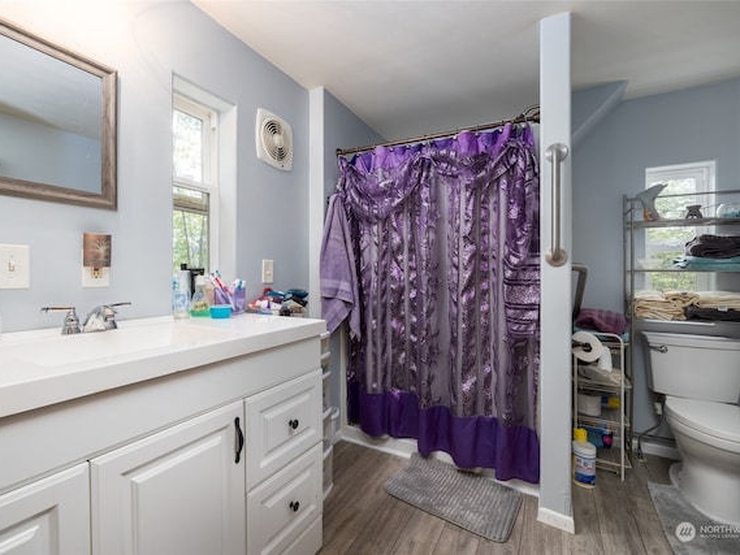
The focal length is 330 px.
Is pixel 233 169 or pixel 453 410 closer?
pixel 233 169

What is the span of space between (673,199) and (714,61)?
75 centimetres

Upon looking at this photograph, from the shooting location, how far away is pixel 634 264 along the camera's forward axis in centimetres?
224

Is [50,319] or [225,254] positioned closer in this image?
[50,319]

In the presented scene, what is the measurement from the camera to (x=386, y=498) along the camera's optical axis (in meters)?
1.73

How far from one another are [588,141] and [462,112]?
2.89ft

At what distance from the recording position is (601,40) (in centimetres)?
173

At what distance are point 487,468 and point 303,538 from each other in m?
1.12

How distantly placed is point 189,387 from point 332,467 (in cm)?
133

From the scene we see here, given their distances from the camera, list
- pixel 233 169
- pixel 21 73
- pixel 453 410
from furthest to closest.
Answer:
pixel 453 410
pixel 233 169
pixel 21 73

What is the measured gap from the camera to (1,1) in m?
0.90

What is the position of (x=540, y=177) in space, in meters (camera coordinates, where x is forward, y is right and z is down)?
(1.66, 0.82, -0.48)

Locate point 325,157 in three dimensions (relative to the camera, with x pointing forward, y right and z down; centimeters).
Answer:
(216, -29, -78)

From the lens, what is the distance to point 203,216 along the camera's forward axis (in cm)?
163

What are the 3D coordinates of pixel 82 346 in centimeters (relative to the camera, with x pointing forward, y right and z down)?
(95, -85, 20)

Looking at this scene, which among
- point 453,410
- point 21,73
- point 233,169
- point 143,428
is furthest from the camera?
point 453,410

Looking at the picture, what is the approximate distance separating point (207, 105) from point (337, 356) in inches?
64.4

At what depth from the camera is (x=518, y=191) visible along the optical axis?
1747 millimetres

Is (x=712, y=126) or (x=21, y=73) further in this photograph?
(x=712, y=126)

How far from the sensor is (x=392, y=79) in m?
2.05

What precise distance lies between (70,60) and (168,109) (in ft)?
1.04

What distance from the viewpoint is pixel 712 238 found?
189 cm

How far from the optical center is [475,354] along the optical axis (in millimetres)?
1913
